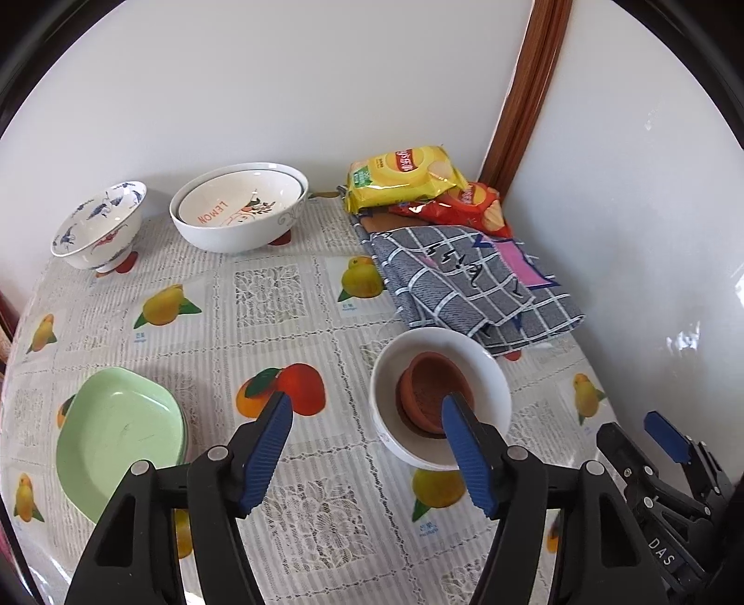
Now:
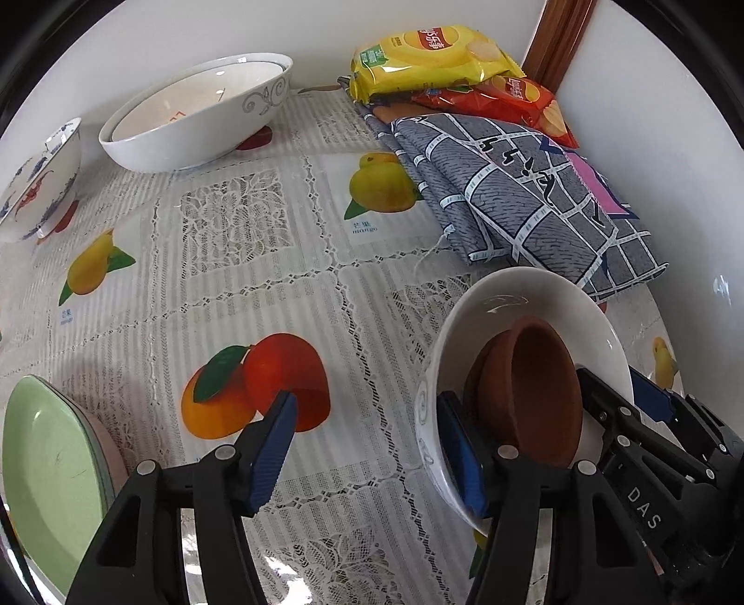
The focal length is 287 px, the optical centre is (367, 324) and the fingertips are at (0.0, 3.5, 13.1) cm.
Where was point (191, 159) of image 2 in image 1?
[238, 249]
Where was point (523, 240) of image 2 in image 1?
[438, 313]
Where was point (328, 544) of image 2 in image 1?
[319, 484]
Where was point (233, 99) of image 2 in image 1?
[272, 216]
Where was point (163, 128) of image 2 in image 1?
[227, 228]
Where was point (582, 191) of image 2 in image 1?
[506, 273]
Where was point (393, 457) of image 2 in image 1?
[360, 433]
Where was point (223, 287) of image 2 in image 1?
[265, 335]
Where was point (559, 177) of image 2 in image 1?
[487, 265]
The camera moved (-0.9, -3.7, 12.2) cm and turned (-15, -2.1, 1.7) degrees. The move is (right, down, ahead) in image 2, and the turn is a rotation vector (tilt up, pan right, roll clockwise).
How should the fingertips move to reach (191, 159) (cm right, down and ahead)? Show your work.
In image 1: (238, 249)
Lens distortion: too large to triangulate
Depth by eye ≈ 16.9 cm
Right of the camera ≈ -14.0 cm
Down from the camera ≈ -13.2 cm
Offset = (right, down, depth) - fingertips = (-14.0, -13.2, 16.9) - (0.0, 3.5, 13.1) = (-14.0, -16.7, 3.8) cm
If I closed now, would that point be between the fingertips? no
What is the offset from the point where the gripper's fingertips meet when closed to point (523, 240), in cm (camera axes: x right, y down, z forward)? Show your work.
In image 1: (438, 313)
Lens distortion: too large to triangulate
Depth by eye ≈ 13.5 cm
Right of the camera ≈ 8.5 cm
Down from the camera ≈ -4.6 cm
Offset = (right, down, depth) - fingertips = (8.5, -4.6, 13.5) - (0.0, 3.5, 13.1) = (8.5, -8.1, 0.4) cm
If I closed now, would that point be between the fingertips? no
